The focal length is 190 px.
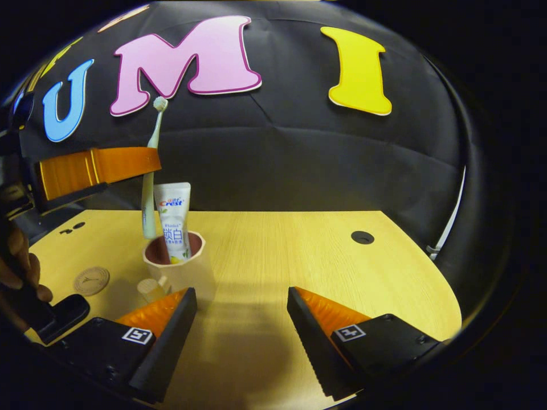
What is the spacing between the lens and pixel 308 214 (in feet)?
1.538

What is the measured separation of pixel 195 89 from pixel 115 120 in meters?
0.218

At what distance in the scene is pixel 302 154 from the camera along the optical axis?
39.7cm

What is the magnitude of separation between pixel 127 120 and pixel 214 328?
19.23 inches

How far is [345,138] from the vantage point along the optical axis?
1.249 ft

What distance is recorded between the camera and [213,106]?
0.311 m

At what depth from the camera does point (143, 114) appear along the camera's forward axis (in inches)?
11.16

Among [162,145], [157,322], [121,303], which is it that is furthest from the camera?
[162,145]

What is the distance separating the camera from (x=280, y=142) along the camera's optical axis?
1.239 feet

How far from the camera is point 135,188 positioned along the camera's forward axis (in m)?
0.418

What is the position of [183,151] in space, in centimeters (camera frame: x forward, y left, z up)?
(36.1, 19.5, 14.0)

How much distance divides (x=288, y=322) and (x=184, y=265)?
0.142 meters

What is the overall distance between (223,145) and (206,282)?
0.309m

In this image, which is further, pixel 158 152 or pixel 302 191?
pixel 302 191

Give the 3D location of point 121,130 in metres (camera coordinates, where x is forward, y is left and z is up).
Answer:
(0.291, 0.349, 0.213)

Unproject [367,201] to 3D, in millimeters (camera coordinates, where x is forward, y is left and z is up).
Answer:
(483, -274, 12)

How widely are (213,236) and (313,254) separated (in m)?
0.199

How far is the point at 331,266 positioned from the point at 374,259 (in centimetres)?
9.2

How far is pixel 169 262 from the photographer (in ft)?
0.643

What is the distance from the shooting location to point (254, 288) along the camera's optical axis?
9.01 inches

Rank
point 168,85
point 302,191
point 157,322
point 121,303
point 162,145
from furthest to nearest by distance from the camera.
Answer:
point 302,191
point 162,145
point 168,85
point 121,303
point 157,322

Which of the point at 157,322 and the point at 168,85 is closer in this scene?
the point at 157,322

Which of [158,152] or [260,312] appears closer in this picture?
[260,312]
